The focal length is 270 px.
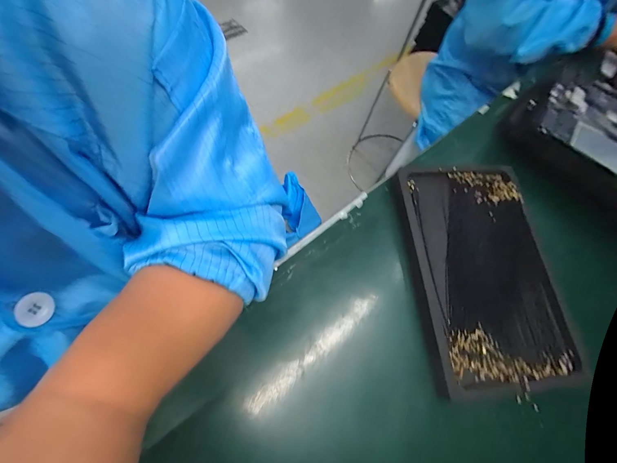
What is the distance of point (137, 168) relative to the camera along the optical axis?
0.145m

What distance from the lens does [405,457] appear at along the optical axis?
25.2 cm

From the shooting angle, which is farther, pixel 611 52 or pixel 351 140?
pixel 351 140

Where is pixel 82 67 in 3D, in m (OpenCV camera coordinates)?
(-0.091, -0.066, 0.109)

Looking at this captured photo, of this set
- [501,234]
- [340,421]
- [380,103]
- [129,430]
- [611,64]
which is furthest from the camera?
[380,103]

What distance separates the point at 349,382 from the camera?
281 mm

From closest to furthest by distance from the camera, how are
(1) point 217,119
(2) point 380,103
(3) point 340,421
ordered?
(1) point 217,119, (3) point 340,421, (2) point 380,103

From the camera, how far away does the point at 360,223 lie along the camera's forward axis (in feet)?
1.044

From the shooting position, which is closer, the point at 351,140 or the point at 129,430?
the point at 129,430

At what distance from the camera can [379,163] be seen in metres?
1.235

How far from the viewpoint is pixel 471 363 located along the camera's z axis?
0.871 ft

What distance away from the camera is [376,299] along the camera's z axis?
11.37 inches

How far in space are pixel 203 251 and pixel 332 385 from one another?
0.697 feet

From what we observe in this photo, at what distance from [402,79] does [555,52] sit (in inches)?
19.08

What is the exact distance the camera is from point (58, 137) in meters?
0.112

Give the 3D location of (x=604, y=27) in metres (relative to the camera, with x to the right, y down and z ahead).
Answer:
(0.454, -0.314, 0.418)

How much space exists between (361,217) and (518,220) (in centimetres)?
18.6

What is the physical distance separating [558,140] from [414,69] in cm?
66.1

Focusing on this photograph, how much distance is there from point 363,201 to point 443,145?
0.140 m

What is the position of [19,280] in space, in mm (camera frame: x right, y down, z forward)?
(-166, 28, 156)

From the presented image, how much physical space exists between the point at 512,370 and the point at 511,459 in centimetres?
8.7

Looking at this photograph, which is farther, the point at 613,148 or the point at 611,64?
the point at 611,64

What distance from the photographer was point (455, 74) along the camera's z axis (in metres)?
0.715
